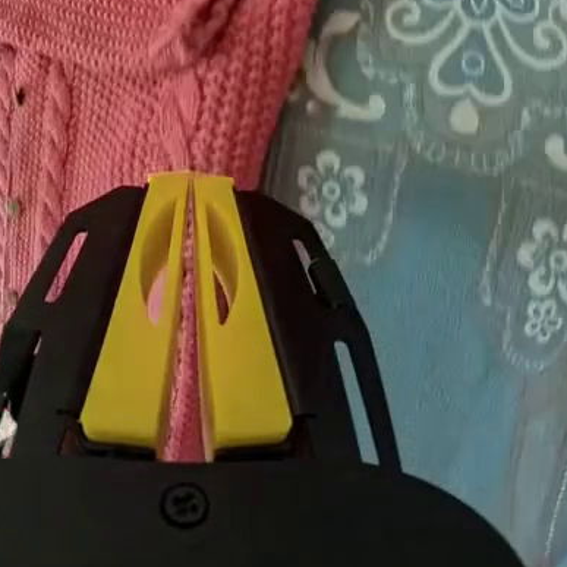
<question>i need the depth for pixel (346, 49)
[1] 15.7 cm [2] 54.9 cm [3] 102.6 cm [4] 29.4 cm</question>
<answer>1</answer>
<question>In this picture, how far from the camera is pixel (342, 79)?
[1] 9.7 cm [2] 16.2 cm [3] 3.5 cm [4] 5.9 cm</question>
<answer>2</answer>
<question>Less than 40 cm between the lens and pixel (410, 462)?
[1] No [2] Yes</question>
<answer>2</answer>
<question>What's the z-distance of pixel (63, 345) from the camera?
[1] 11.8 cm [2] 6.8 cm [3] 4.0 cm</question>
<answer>2</answer>
